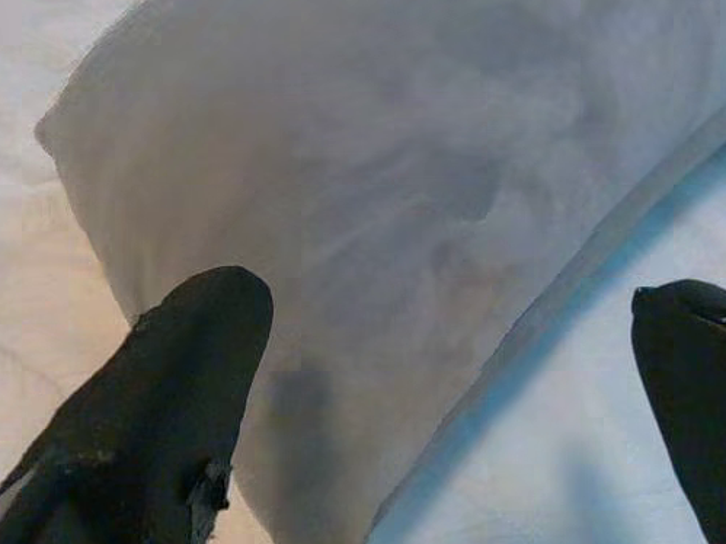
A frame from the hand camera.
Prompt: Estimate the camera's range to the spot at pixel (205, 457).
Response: Its depth is about 0.075 metres.

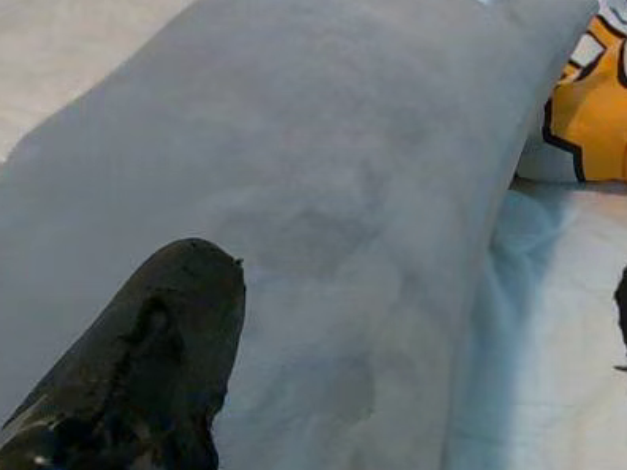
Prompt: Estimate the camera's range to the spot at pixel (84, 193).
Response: Its depth is about 0.221 metres.

